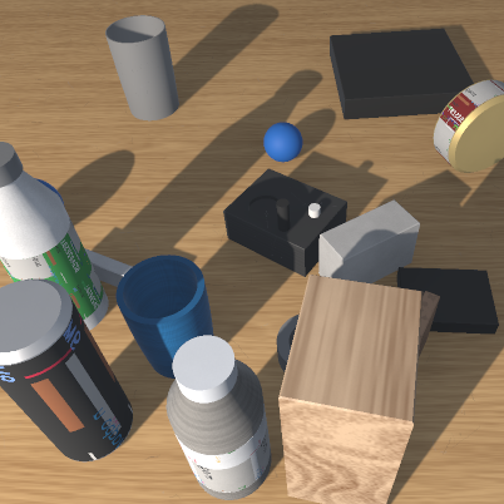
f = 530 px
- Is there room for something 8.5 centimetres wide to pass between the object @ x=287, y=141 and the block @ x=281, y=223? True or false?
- False
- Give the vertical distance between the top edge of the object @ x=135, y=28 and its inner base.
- About 9.0 centimetres
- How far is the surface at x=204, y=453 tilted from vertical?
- About 0°
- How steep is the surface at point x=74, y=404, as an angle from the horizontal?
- About 90°
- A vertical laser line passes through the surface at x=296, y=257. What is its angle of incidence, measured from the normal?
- About 90°
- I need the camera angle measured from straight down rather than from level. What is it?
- About 42°
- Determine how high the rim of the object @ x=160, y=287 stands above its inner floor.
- About 7.0 centimetres
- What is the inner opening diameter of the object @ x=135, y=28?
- About 6.0 centimetres
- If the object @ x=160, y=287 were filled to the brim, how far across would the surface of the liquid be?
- About 4.9 centimetres
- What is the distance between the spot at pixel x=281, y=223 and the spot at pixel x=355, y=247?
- About 6.5 centimetres
